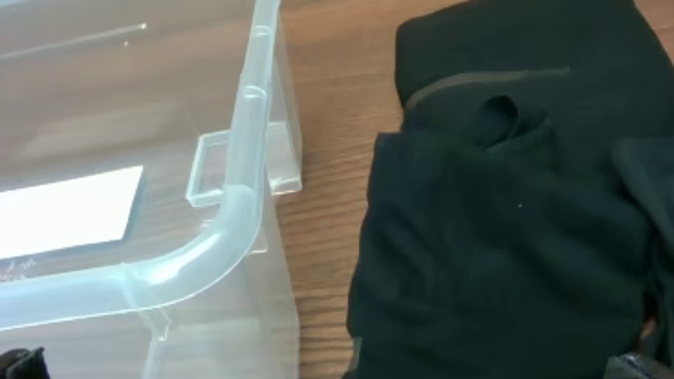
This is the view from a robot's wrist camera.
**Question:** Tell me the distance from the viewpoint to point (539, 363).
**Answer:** roughly 22.6 cm

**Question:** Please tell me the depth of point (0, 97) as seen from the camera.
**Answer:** roughly 41.1 cm

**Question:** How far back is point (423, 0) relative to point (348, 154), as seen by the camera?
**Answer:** roughly 15.7 cm

